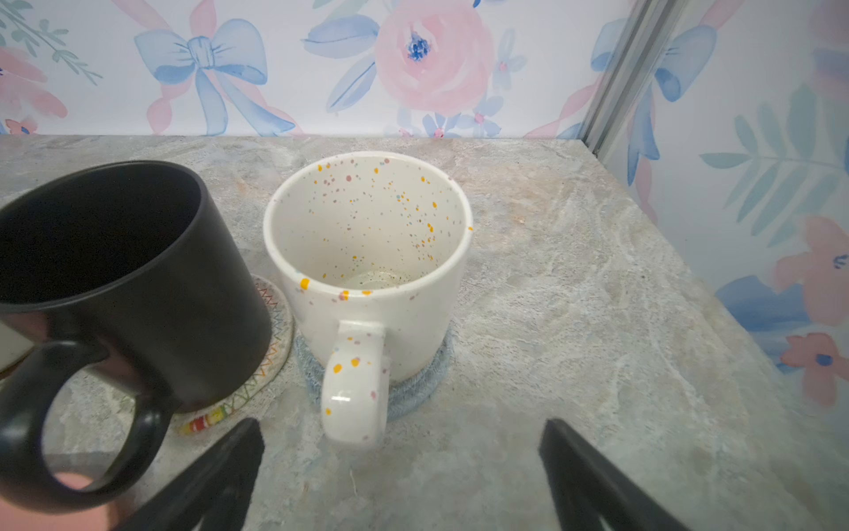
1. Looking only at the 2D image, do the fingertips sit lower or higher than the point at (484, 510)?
Higher.
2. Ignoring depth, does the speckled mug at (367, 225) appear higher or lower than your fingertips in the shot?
Higher.
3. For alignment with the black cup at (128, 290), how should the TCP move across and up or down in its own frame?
98 mm to the left, then 34 mm up.
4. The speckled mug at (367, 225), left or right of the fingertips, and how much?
25 mm to the left.
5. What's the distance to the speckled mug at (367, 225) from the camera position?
About 183 mm.
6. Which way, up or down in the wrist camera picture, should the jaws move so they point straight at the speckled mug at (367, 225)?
Up.
